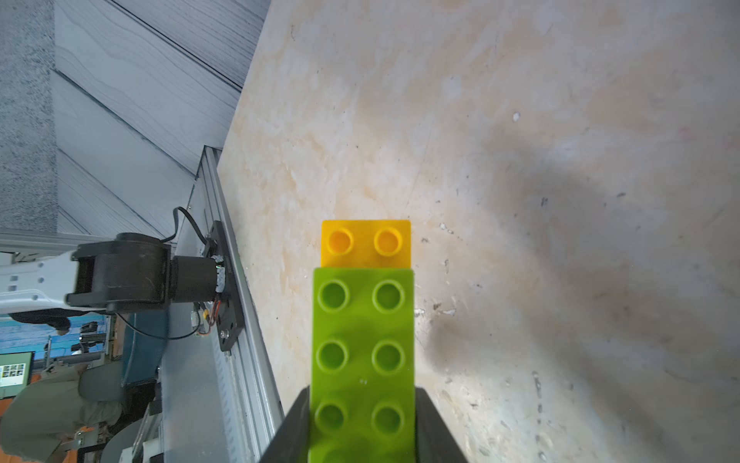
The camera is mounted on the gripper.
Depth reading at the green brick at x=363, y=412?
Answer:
0.067 m
